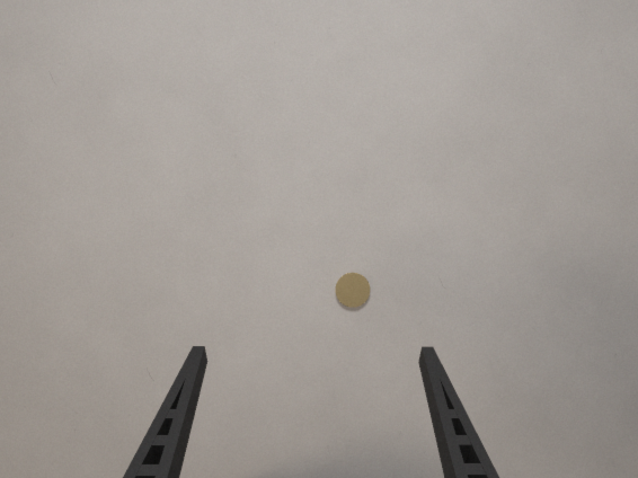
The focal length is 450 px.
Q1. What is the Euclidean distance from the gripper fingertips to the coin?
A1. 100 millimetres

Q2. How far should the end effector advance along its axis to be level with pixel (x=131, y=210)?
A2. 114 millimetres

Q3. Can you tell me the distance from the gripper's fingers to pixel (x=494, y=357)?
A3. 142 millimetres

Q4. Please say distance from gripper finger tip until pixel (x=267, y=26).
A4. 187 millimetres

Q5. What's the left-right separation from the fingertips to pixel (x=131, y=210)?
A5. Left 99 millimetres

